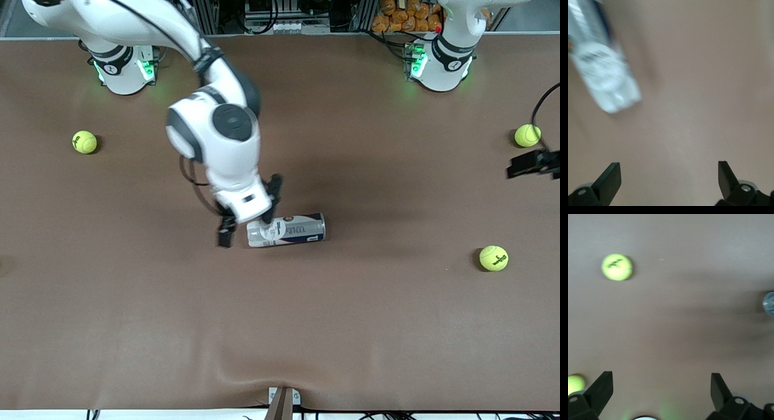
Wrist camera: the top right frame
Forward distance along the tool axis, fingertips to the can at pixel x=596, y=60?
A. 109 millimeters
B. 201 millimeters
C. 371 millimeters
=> A.
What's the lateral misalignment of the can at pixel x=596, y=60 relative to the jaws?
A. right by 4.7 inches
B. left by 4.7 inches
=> B.
